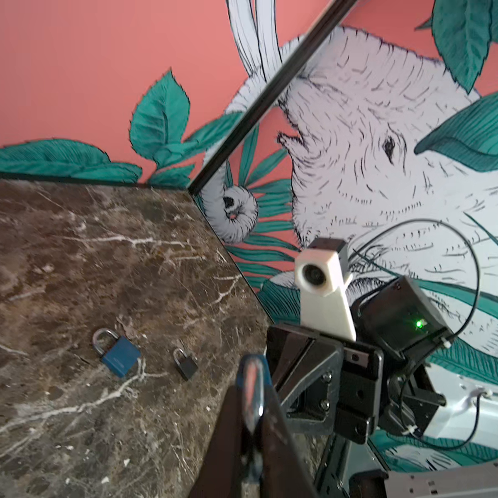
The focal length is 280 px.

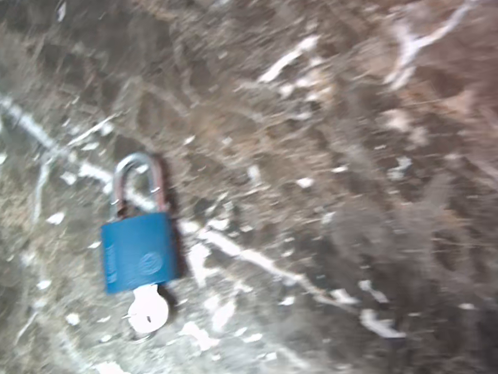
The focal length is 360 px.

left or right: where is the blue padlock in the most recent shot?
Left
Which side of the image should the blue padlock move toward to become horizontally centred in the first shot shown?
Right
